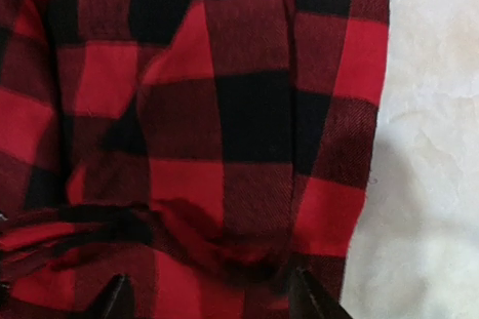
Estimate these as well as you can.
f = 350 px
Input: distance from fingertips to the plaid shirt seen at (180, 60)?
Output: The Euclidean distance from the gripper fingertips to the plaid shirt is 94 mm.
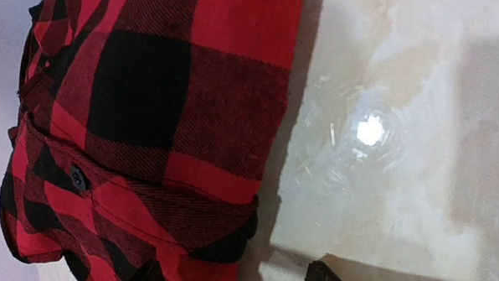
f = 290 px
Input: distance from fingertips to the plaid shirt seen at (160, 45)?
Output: The Euclidean distance from the gripper fingertips to the plaid shirt is 84 mm.
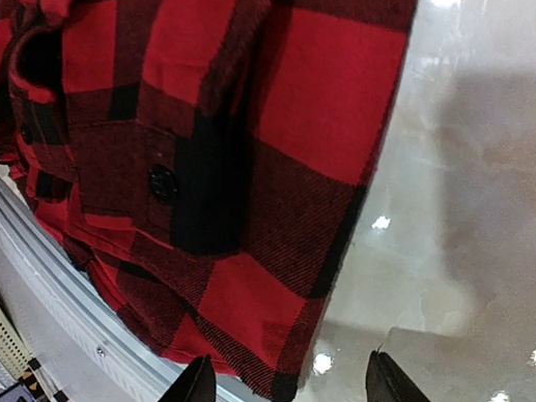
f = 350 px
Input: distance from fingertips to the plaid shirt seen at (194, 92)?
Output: The Euclidean distance from the gripper fingertips to the plaid shirt is 83 mm.
